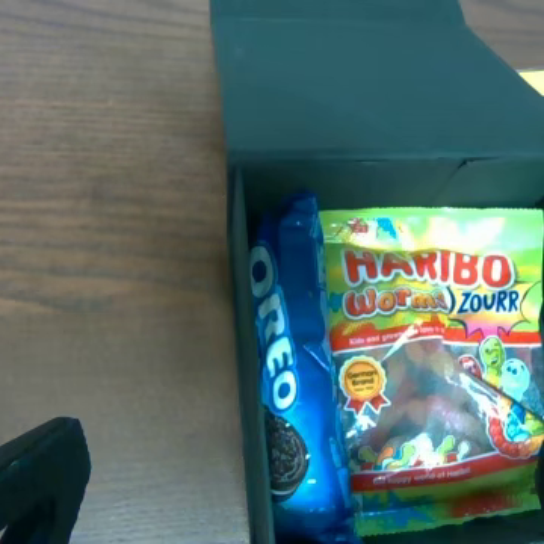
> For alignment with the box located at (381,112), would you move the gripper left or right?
right
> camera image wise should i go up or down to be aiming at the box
up
